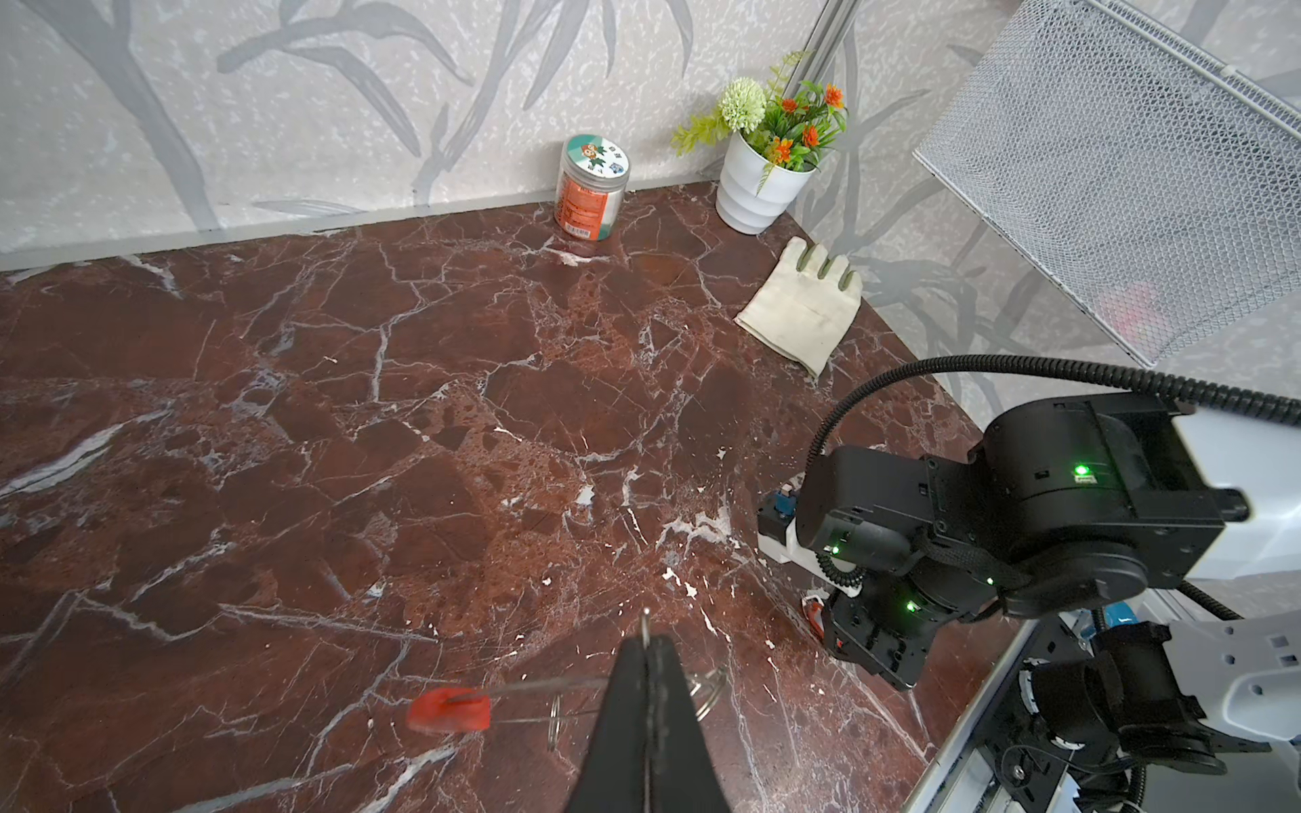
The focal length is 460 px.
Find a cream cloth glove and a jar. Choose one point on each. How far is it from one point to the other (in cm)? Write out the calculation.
Cream cloth glove: pixel (801, 311), depth ≈ 65.1 cm
Jar: pixel (593, 162), depth ≈ 54.0 cm
Gap across the image ≈ 31.9 cm
Depth gap = 65.1 − 54.0 = 11.1 cm
Total distance = √(gap across the image² + depth gap²) = √(31.9² + 11.1²) = 33.8 cm
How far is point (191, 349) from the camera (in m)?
0.38
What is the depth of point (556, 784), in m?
0.31
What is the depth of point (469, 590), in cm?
35.5
